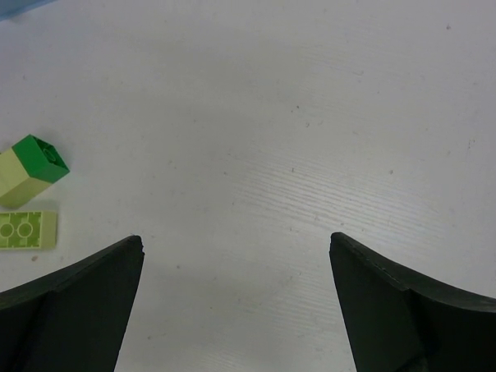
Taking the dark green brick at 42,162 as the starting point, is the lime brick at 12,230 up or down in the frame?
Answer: down
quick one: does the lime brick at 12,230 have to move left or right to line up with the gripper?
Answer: right
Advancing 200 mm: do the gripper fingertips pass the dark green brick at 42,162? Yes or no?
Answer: yes
